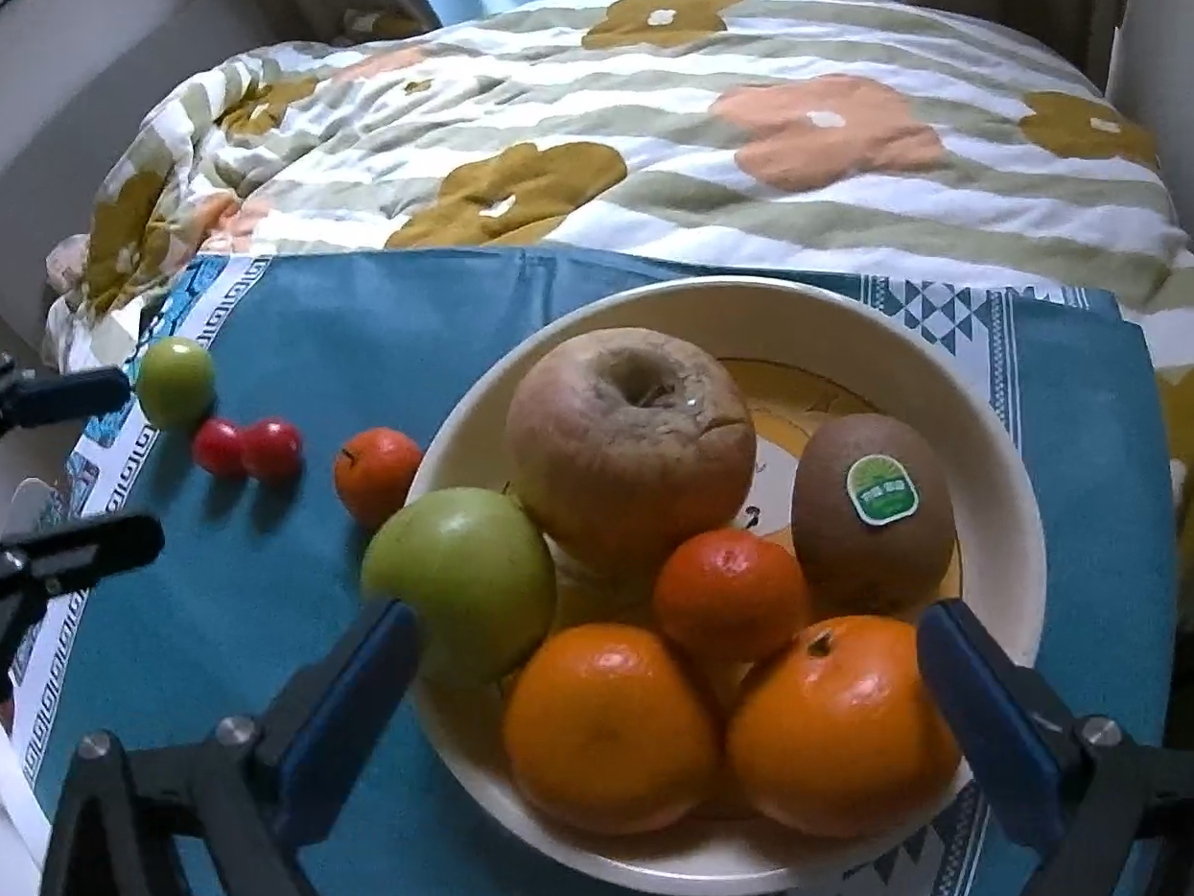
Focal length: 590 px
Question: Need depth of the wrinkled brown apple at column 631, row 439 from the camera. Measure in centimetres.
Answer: Somewhere near 14.4 cm.

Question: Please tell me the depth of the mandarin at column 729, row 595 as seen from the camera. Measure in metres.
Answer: The camera is 0.131 m from the mandarin at column 729, row 595.

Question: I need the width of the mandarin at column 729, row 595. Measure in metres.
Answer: roughly 0.035 m

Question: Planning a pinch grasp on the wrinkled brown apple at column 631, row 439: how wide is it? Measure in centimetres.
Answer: Close to 6.7 cm.

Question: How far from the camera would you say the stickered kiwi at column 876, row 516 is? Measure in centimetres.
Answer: It's roughly 15.0 cm from the lens.

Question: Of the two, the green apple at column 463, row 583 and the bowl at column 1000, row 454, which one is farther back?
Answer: The bowl is the more distant one.

